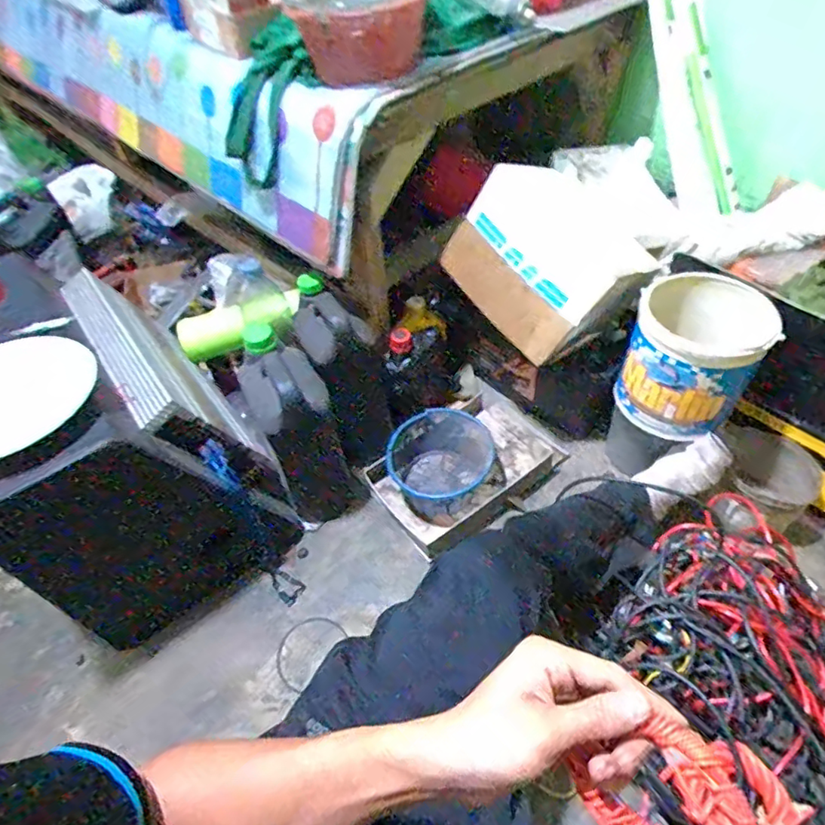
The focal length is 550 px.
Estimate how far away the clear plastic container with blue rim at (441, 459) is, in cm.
101.3
